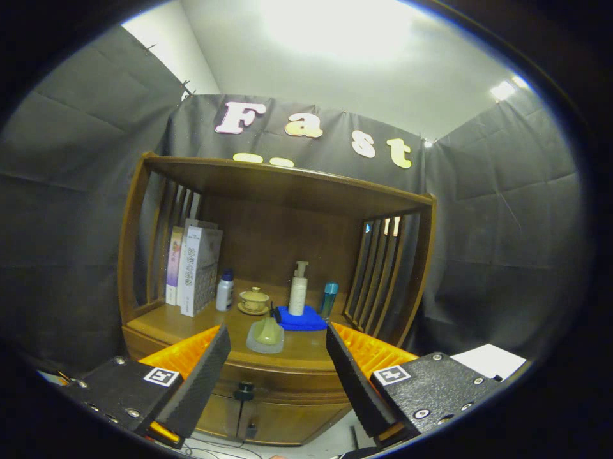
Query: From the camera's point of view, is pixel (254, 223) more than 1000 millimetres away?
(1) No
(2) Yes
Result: 1
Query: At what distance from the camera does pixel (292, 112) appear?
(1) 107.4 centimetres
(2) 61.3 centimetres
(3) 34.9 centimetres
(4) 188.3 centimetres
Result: 1
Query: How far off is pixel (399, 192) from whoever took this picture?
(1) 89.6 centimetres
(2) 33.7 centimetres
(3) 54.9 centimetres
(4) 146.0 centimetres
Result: 2
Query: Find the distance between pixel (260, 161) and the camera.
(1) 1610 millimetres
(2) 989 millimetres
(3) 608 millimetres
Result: 2
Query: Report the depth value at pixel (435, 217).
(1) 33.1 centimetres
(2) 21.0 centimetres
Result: 1
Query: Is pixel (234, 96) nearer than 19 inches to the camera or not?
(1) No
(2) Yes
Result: 1
